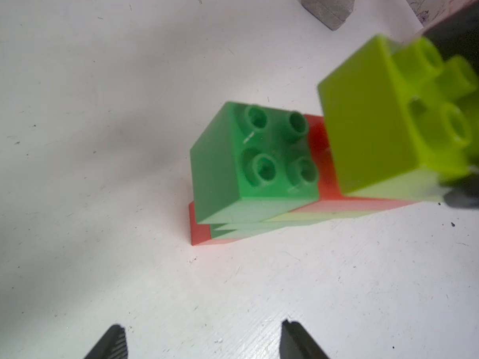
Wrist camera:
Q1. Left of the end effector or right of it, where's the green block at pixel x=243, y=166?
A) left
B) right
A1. B

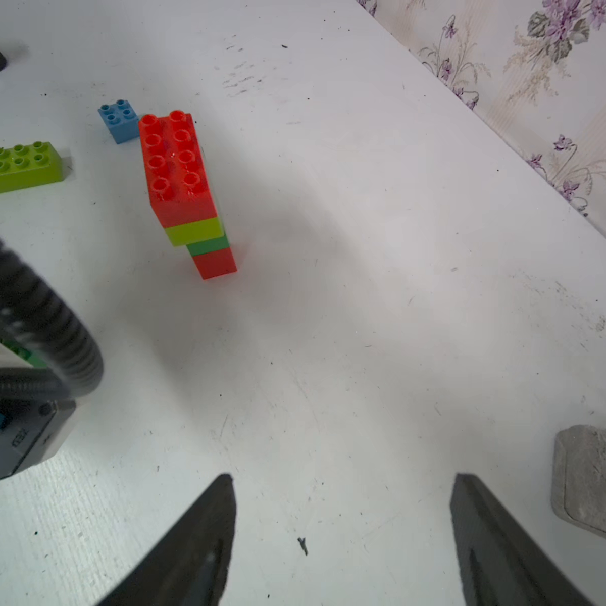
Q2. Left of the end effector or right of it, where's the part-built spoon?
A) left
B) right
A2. A

